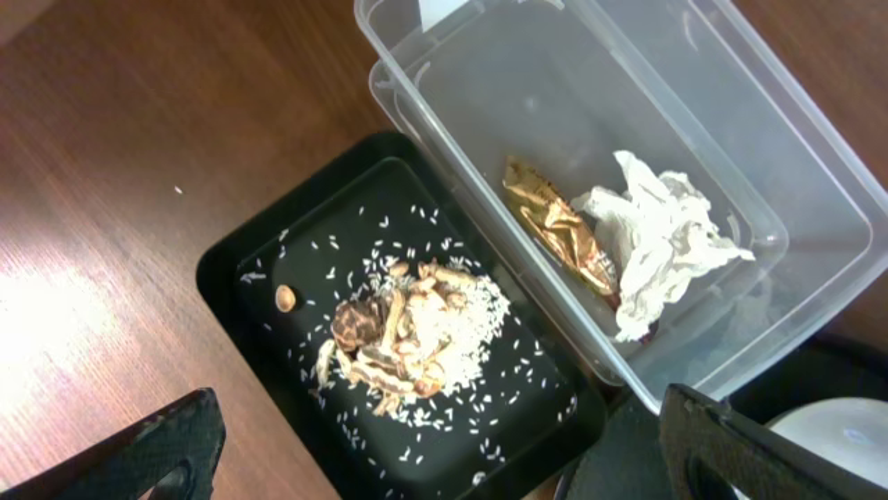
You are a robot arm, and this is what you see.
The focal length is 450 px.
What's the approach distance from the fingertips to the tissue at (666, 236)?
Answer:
~21.6 cm
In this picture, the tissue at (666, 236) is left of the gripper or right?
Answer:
Right
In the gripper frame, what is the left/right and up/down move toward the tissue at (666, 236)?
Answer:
15.5 cm right, 5.7 cm down
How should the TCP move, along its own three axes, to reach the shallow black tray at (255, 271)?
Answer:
15.1 cm left, 9.9 cm down, 24.3 cm forward
